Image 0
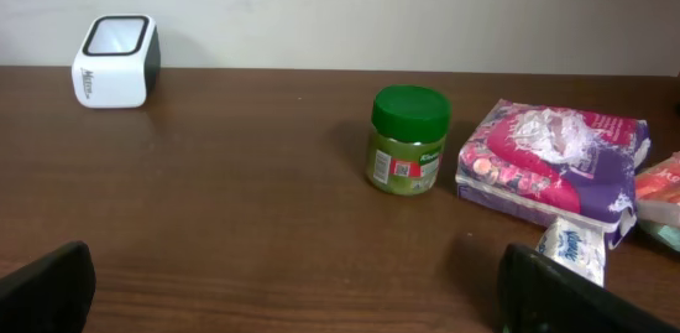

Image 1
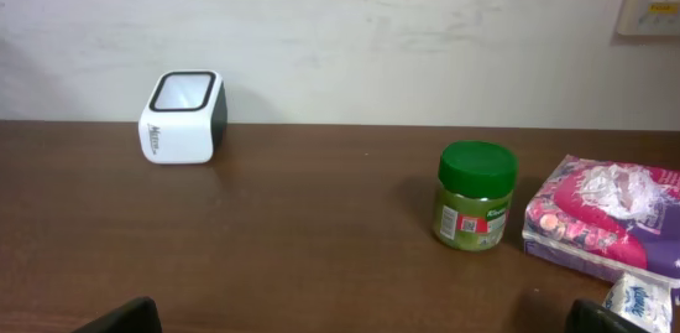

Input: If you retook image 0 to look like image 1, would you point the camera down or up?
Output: up
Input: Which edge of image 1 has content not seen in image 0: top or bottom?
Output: top
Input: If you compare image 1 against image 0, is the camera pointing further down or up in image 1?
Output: up
